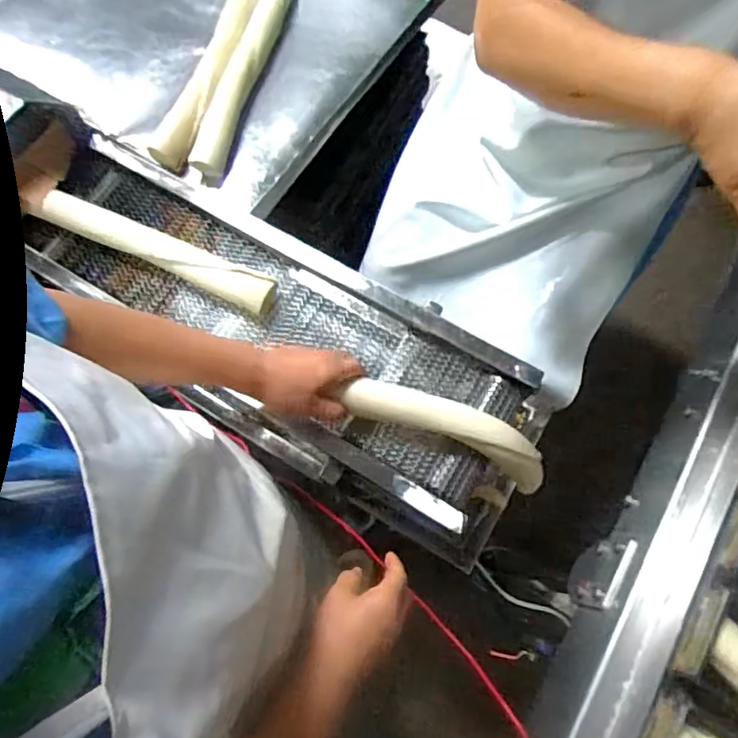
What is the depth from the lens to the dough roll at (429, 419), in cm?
66.3
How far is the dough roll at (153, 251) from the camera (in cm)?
73.6
